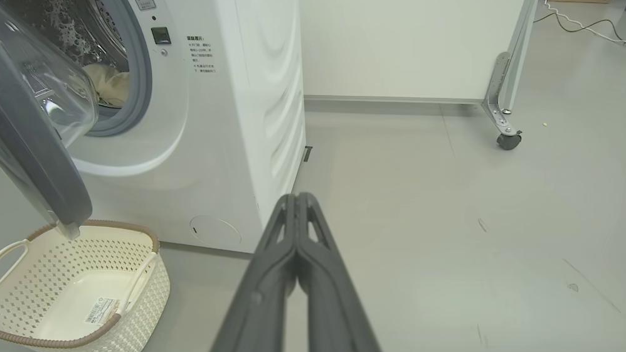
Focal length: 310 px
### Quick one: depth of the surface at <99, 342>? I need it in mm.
approx. 435 millimetres

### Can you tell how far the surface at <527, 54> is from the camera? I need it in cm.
approx. 154.4 centimetres

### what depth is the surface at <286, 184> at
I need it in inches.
approx. 29.8 inches

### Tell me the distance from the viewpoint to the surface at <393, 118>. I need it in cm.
approx. 113.8 centimetres

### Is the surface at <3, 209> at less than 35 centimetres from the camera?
nope

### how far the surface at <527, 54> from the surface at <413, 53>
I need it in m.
approx. 0.950 metres

